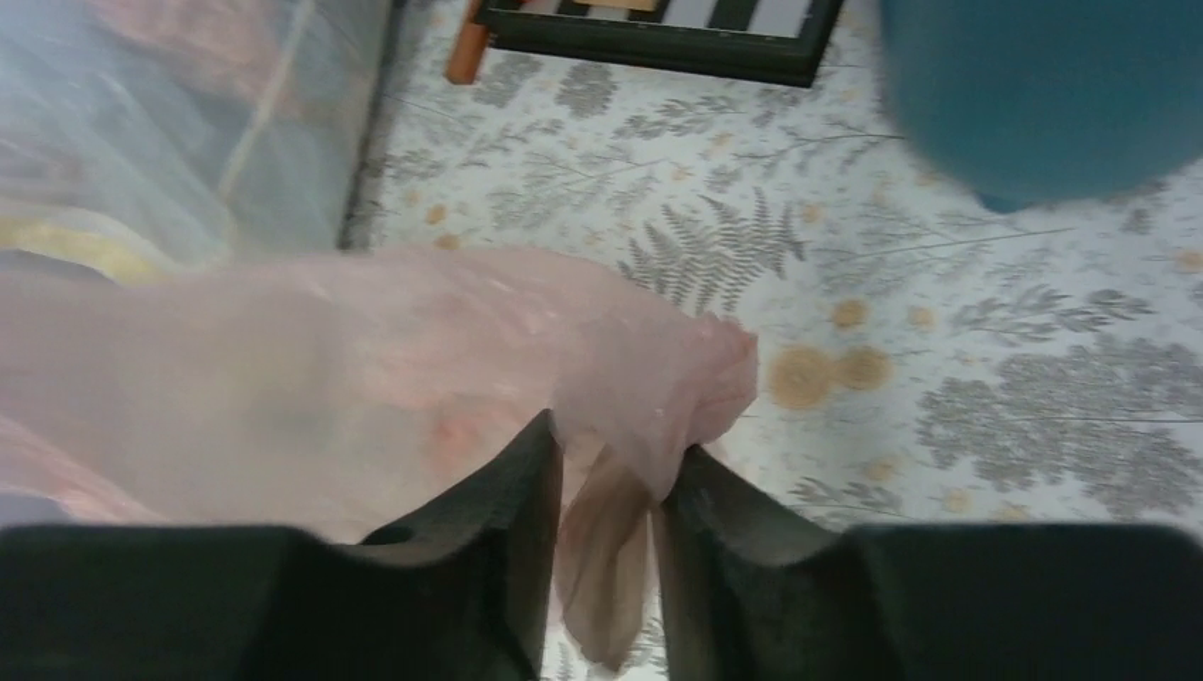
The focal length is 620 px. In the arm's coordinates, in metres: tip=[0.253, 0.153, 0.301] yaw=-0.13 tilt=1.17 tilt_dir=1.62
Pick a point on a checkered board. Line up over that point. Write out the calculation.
Checkered board: at (732, 39)
Spot straight below the gripper: (774, 478)
Offset right in the picture ≈ -0.003 m
Offset up in the picture ≈ 0.321 m
Picture right, in the arm's axes = (cos(yaw), sin(yaw)) = (cos(-0.13), sin(-0.13)) = (0.992, -0.130)
Picture up, in the arm's axes = (-sin(yaw), cos(yaw)) = (0.130, 0.992)
Move = offset right × picture right + offset up × picture up = -0.003 × (0.992, -0.130) + 0.321 × (0.130, 0.992) = (0.039, 0.319) m
New position = tip + move = (0.253, 0.153) + (0.039, 0.319) = (0.292, 0.472) m
Length of the move = √(0.039² + 0.319²) = 0.321 m
Lined up already (within 0.02 m)? 0.321 ≥ 0.02, so no
